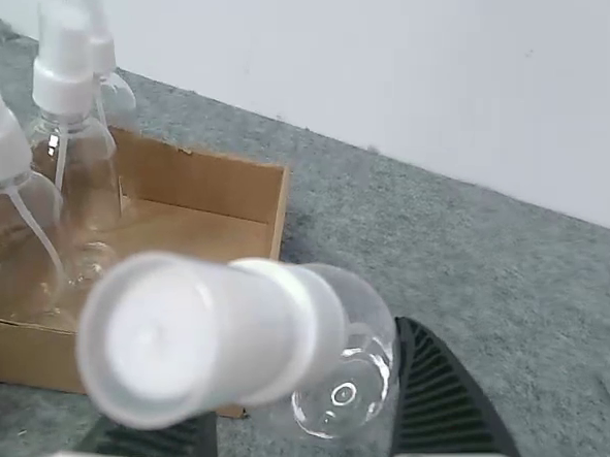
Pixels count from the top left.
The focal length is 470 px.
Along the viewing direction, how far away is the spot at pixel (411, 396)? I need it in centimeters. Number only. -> 9.8
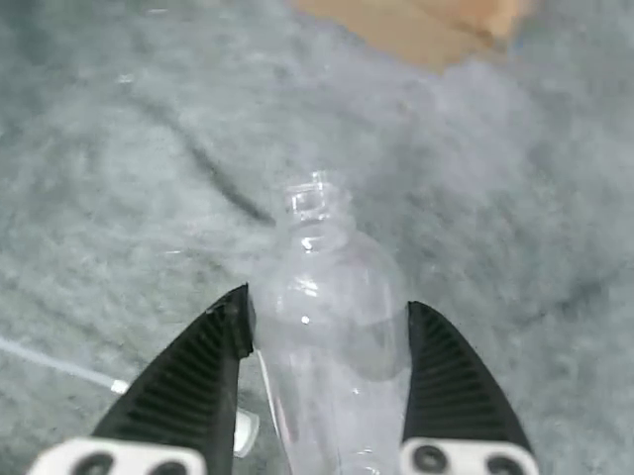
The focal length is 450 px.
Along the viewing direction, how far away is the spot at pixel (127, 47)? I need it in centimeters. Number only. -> 15.7
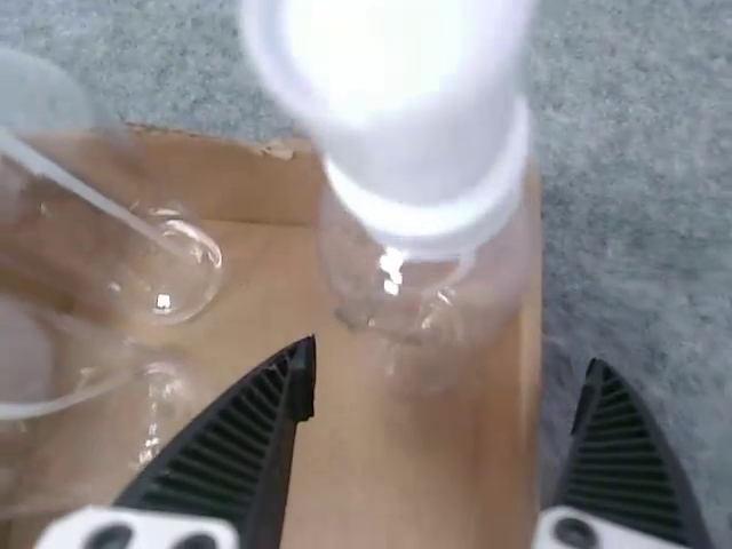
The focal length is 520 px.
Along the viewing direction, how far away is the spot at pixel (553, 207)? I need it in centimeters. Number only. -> 20.7
